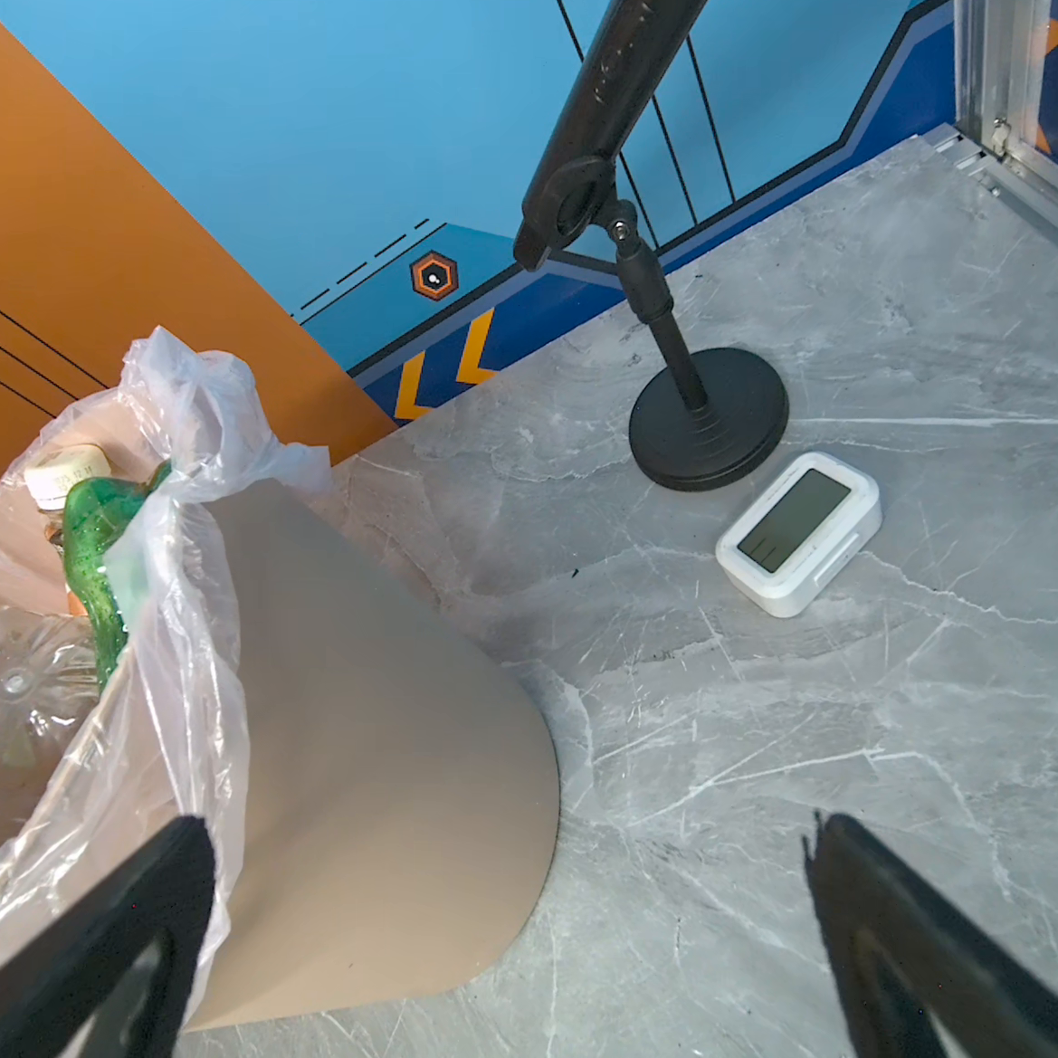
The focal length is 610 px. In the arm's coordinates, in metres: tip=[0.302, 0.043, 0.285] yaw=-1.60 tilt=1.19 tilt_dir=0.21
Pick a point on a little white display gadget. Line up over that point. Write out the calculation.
Little white display gadget: pixel (810, 520)
Spot straight below the gripper: (807, 944)
Error right in the picture: about 0.061 m
Error up in the picture: about 0.184 m
Picture right, in the arm's axes = (cos(yaw), sin(yaw)) = (cos(-1.60), sin(-1.60)) = (-0.029, -1.000)
Picture up, in the arm's axes = (-sin(yaw), cos(yaw)) = (1.000, -0.029)
Move = error right * picture right + error up * picture up = 0.061 * (-0.029, -1.000) + 0.184 * (1.000, -0.029) = (0.182, -0.066) m
New position = tip + move = (0.302, 0.043) + (0.182, -0.066) = (0.484, -0.023) m
Length of the move = sqrt(0.182^2 + (-0.066)^2) = 0.194 m
Lined up to begin with (within 0.02 m)? 0.194 >= 0.02, so no
